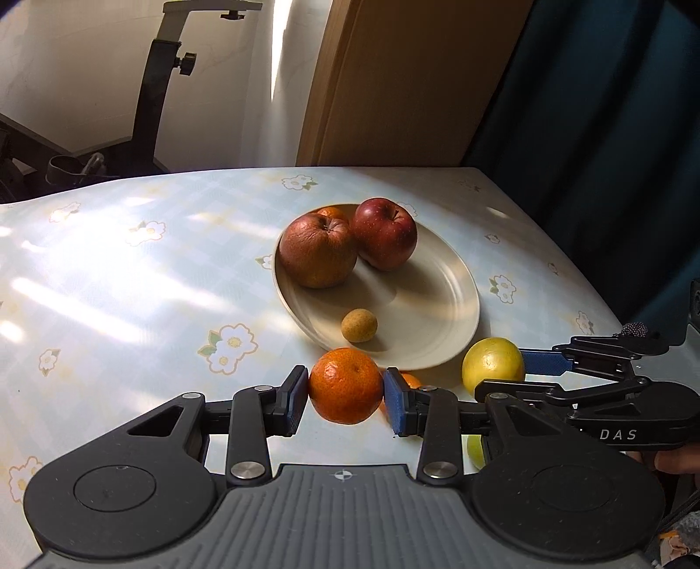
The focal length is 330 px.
In this photo, does the small tan round fruit seen at (359, 325) lie less than 100 millimetres from the point the shot was taken from? no
From where the camera stands, is the point at (246, 100) or the cream plate seen at (438, 307) closer? Of the cream plate seen at (438, 307) and the point at (246, 100), the one nearer the lens is the cream plate seen at (438, 307).
What's the camera's distance to the point at (415, 30)? Answer in mm. The point at (415, 30) sits 334 millimetres from the camera.
